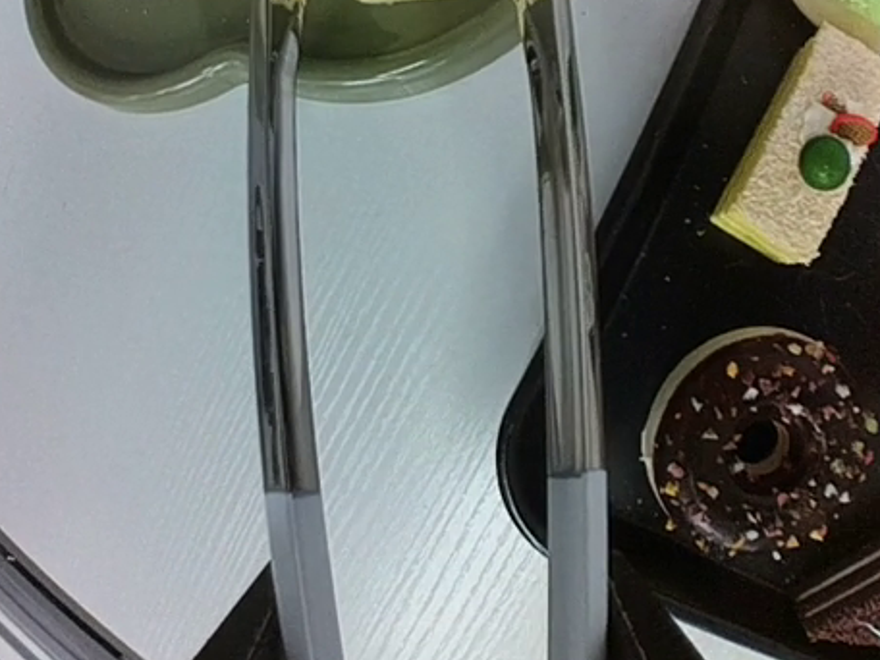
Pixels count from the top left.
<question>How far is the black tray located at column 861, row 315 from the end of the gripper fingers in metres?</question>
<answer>0.165</answer>
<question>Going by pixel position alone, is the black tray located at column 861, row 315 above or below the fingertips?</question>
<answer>above</answer>
